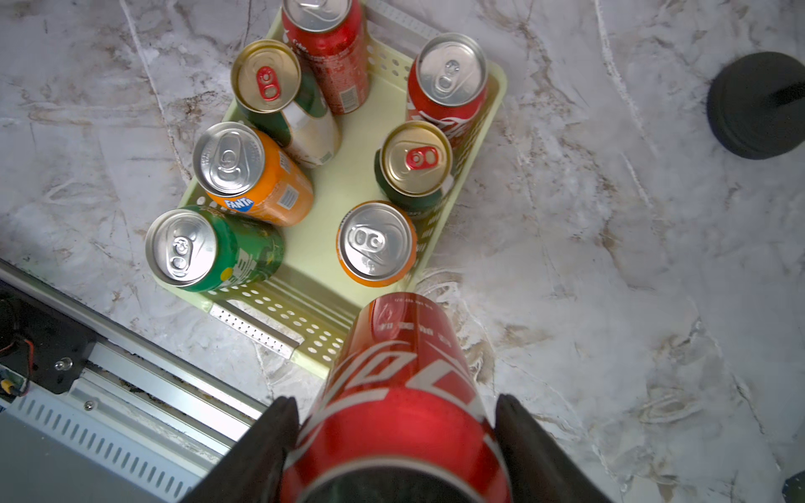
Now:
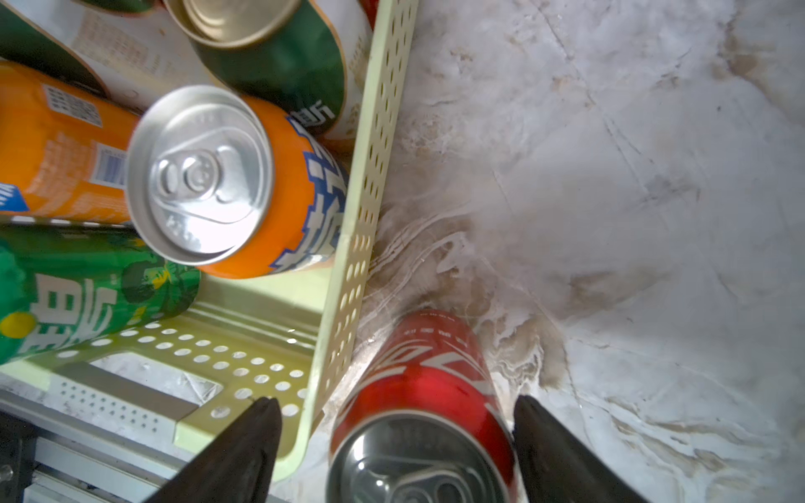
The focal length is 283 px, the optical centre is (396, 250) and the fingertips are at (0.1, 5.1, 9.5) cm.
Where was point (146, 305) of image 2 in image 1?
[259, 273]
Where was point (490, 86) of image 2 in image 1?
[491, 207]
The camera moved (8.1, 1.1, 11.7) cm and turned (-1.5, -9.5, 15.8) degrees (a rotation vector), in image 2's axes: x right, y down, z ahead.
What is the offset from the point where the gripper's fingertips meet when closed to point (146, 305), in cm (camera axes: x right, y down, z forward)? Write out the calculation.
Match in image 1: (259, 273)
Lens distortion: small
Without the rotation = (259, 273) rotated by (1.5, 9.5, -15.8) degrees = (322, 292)
Disparity in x = 322 - 146 = 176 px
Pixels from centre = 322 - 396 = -74 px
Depth = (focal length × move right - pixels from centre × move ahead) / disparity = (283 × 8.1 - (-74) × 11.7) / 176 = (2292.3 - (-865.8)) / 176 = 3158.1 / 176 = 17.9 cm
Right of the camera ≈ -15.8 cm
Down from the camera ≈ 3.3 cm
From the fingertips = (right, down, depth) - fingertips = (-15.8, 3.3, 17.9) - (0.1, 5.1, 9.5) = (-15.9, -1.8, 8.4) cm
Between the fingers? no
